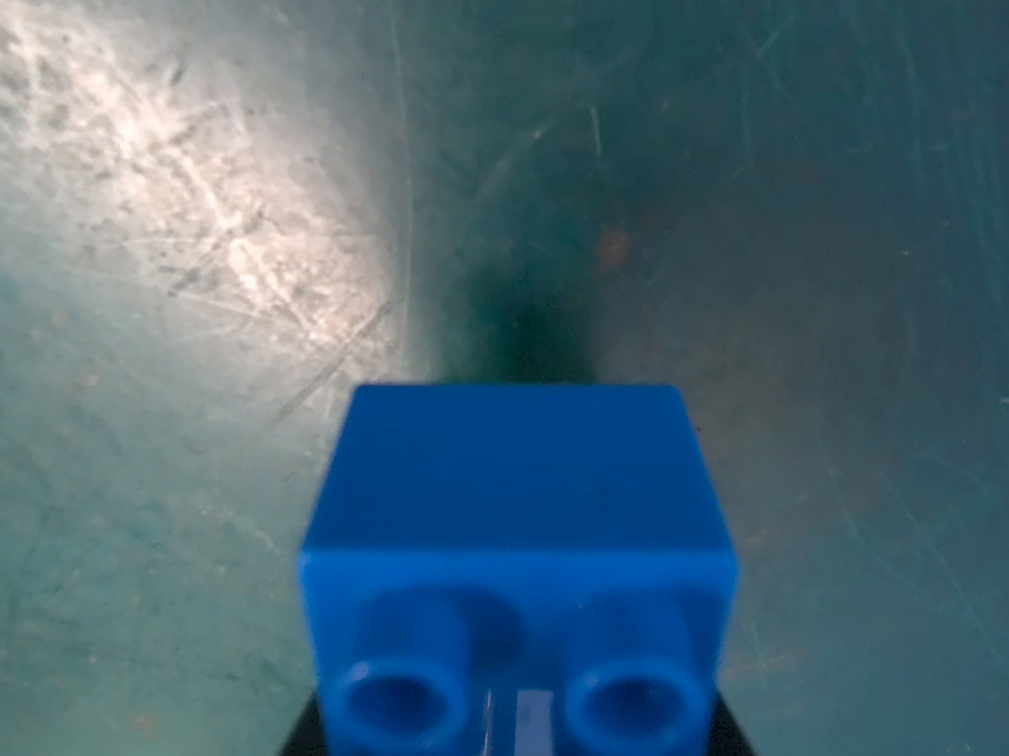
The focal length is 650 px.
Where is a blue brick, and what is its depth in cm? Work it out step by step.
Pixel: (515, 554)
Edges: (308, 625), (723, 634)
Size in the image = √((723 - 308)² + (634 - 625)²) = 415 px
Physical size ≈ 4.1 cm
Distance from the camera = focal length × physical size / size in the image = 650 × 4.1 / 415 = 6.4 cm
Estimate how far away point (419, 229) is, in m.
0.099
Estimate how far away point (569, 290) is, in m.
0.104
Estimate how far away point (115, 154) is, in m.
0.093
